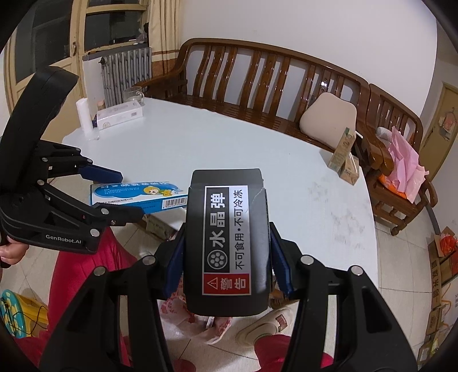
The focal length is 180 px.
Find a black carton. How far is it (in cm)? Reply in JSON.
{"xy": [228, 270], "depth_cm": 8.8}
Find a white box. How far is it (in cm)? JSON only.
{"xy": [131, 110], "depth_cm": 54.6}
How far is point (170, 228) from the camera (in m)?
0.305
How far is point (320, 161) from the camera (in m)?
0.503
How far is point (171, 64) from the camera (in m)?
1.286
